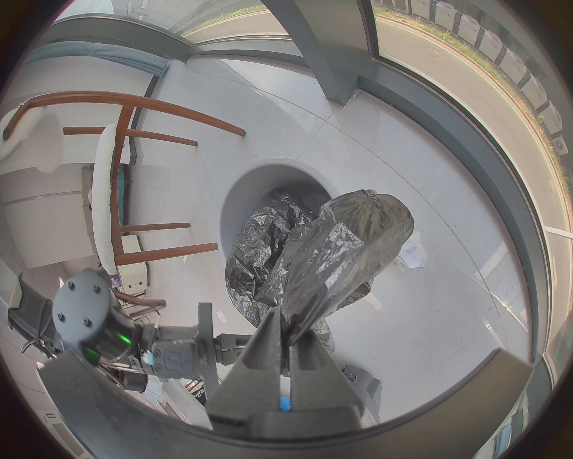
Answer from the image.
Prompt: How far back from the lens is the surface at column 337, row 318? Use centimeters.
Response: 39.9 cm.

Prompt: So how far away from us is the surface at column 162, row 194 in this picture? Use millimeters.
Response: 849 mm.

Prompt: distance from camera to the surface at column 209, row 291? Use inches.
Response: 27.0 in.

